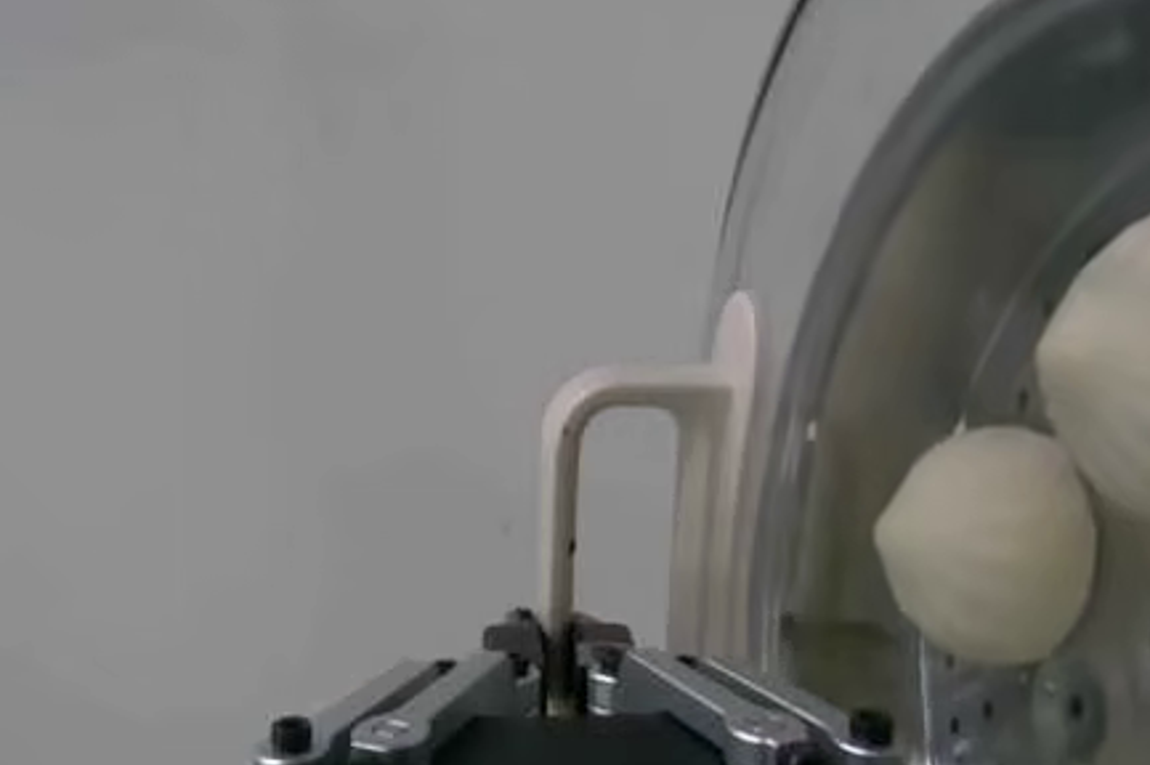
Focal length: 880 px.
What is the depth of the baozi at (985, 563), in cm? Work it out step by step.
Physical span ≈ 7.4 cm
Edge pixels: (985, 428), (985, 662)
Span in pixels = 662 − 428 = 234 px
Depth = focal length × physical span / span in pixels = 880 × 7.4 / 234 = 27.8 cm
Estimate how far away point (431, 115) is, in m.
0.49
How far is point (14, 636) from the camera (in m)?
0.54
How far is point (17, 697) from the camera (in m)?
0.55
